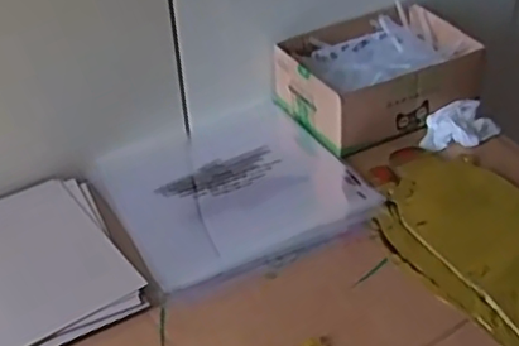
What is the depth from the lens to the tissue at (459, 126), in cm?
76.5
